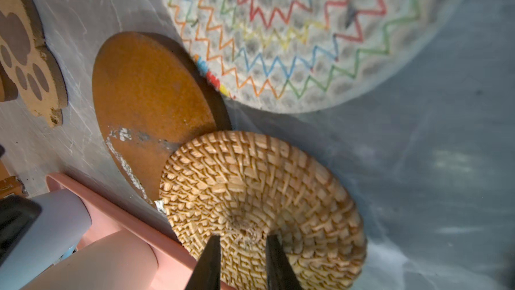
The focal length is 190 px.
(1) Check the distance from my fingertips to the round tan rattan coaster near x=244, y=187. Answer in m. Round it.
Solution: ~0.03 m
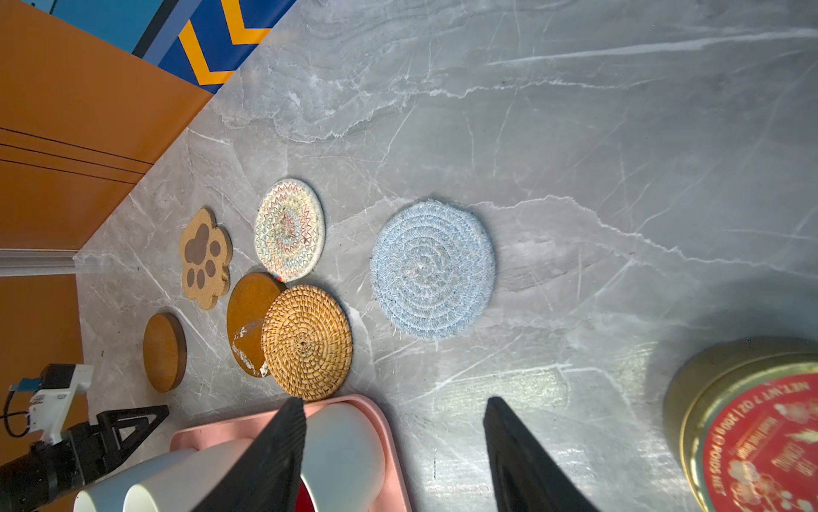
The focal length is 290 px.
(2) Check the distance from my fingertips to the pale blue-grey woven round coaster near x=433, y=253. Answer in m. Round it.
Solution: ~0.15 m
